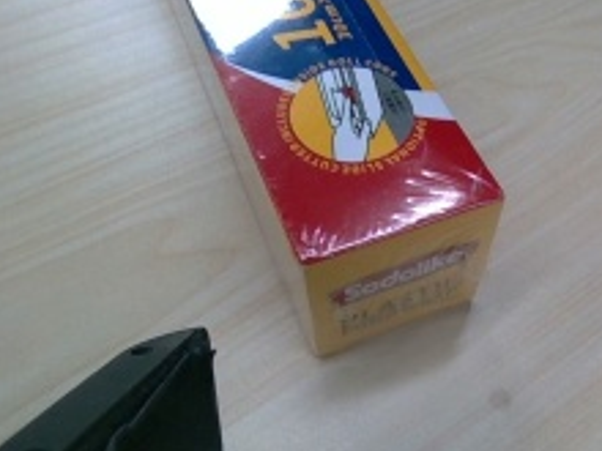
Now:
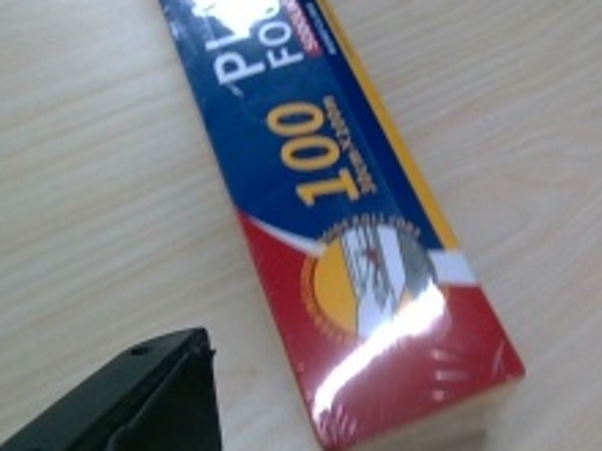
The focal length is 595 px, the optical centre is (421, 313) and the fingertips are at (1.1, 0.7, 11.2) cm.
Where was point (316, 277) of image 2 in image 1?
[292, 110]
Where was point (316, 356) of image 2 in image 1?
[291, 179]
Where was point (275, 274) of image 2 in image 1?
[251, 109]
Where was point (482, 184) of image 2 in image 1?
[464, 86]
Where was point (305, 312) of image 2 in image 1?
[281, 140]
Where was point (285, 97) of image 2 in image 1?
out of view
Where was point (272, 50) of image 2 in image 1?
out of view
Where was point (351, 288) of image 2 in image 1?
[327, 119]
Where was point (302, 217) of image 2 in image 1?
[278, 60]
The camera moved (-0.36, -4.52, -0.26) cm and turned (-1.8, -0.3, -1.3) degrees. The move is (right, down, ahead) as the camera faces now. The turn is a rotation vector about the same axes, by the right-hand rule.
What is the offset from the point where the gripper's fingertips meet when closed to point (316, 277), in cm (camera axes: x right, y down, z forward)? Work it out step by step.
Match in image 1: (292, 110)
Lens distortion: small
Corrected for the turn = (292, 110) rotated by (1.8, 0.3, 1.3) degrees = (299, 86)
Disparity in y = 86 − 277 = -191 px
Pixels from centre = 86 − 313 = -227 px
Depth = (focal length × move down − pixels from centre × move ahead) / disparity = (595 × (-4.52) − (-227) × (-0.26)) / (-191) = (-2689.4 − 59.02) / (-191) = -2748.42 / (-191) = 14.4 cm
Right of the camera = (x − centre x) × depth / focal length = (316 − 421) × 14.4 / 595 = -2.5 cm
Down from the camera = (y − centre y) × depth / focal length = (277 − 313) × 14.4 / 595 = -0.9 cm
From the fingertips = (right, down, depth) − fingertips = (-2.5, -0.9, 14.4) − (1.1, 0.7, 11.2) = (-3.6, -1.6, 3.2) cm
Between the fingers? no
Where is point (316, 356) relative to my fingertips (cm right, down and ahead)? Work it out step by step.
Match in image 1: (291, 179)
Lens distortion: small
Corrected for the turn = (291, 179) rotated by (1.8, 0.3, 1.3) degrees = (297, 156)
Disparity in y = 156 − 356 = -200 px
Pixels from centre = 156 − 313 = -157 px
Depth = (focal length × move down − pixels from centre × move ahead) / disparity = (595 × (-4.52) − (-157) × (-0.26)) / (-200) = (-2689.4 − 40.82) / (-200) = -2730.22 / (-200) = 13.7 cm
Right of the camera = (x − centre x) × depth / focal length = (316 − 421) × 13.7 / 595 = -2.4 cm
Down from the camera = (y − centre y) × depth / focal length = (356 − 313) × 13.7 / 595 = 1.0 cm
From the fingertips = (right, down, depth) − fingertips = (-2.4, 1.0, 13.7) − (1.1, 0.7, 11.2) = (-3.5, 0.3, 2.5) cm
Between the fingers? no
